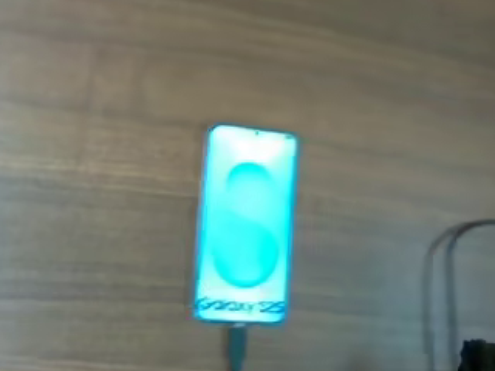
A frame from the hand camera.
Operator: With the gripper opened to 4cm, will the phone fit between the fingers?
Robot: Nope
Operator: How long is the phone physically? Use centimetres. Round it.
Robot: 15cm
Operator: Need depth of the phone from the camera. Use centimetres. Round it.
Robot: 38cm
